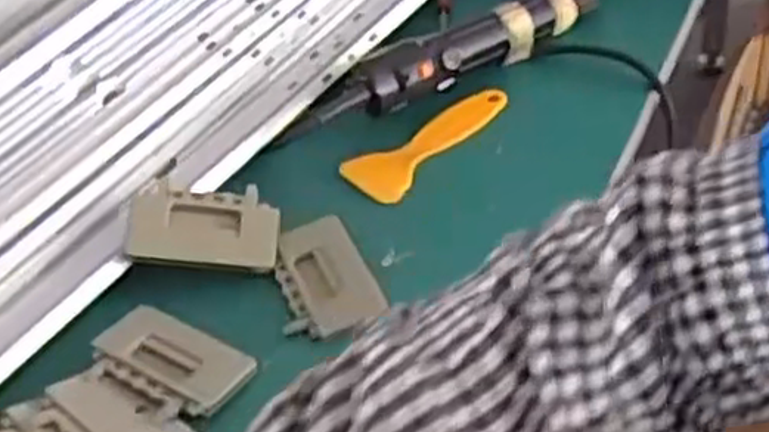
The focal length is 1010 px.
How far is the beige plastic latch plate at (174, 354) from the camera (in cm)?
55.9
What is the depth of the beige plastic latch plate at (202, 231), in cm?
61.5
